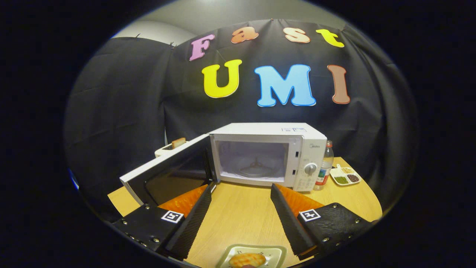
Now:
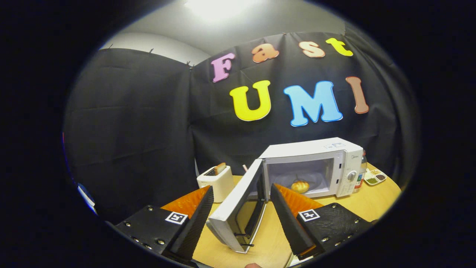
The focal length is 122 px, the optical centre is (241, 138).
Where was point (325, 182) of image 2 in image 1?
[282, 171]
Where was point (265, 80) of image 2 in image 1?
[238, 60]
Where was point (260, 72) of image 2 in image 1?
[235, 52]
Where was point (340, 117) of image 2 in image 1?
[313, 103]
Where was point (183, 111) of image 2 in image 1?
[157, 89]
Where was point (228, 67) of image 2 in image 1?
[206, 47]
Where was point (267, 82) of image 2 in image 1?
[239, 61]
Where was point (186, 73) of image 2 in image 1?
[167, 52]
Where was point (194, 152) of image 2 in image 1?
[164, 128]
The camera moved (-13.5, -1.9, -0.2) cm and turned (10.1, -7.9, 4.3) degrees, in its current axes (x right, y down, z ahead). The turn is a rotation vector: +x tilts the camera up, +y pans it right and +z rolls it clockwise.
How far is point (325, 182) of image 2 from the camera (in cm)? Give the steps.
Match in image 1: (282, 171)
Lens distortion: too large to triangulate
Depth ≈ 40.8 cm
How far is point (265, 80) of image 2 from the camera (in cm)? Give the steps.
Match in image 1: (238, 60)
Lens distortion: too large to triangulate
Depth ≈ 78.3 cm
